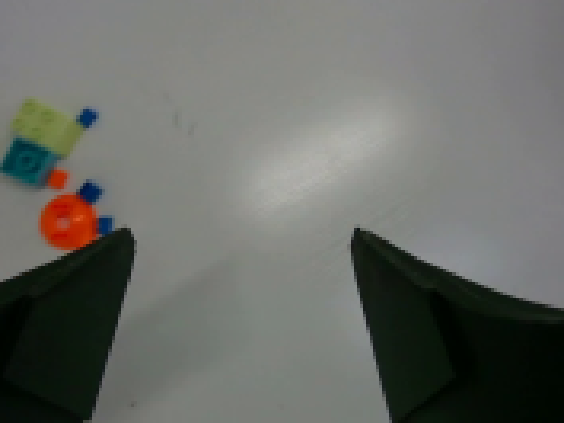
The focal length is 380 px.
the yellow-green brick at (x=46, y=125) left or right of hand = Left
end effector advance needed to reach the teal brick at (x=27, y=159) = 14.0cm
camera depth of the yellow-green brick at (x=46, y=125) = 31.5cm
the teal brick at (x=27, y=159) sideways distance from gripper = Left 18.3cm
